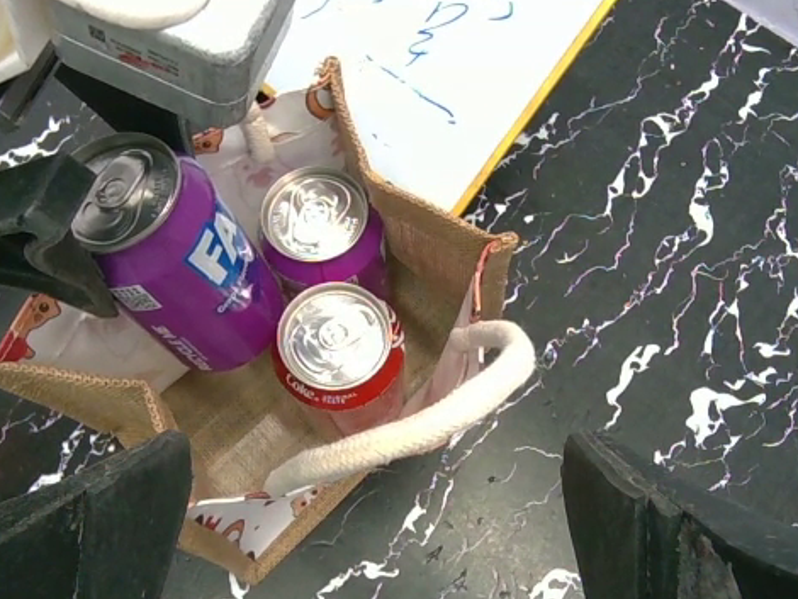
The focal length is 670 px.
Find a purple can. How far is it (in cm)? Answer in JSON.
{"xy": [177, 258], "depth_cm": 25.0}
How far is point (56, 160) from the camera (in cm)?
15.8
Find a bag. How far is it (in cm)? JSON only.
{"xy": [289, 133], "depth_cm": 32.6}
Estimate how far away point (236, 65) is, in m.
0.127
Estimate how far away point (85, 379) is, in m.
0.271
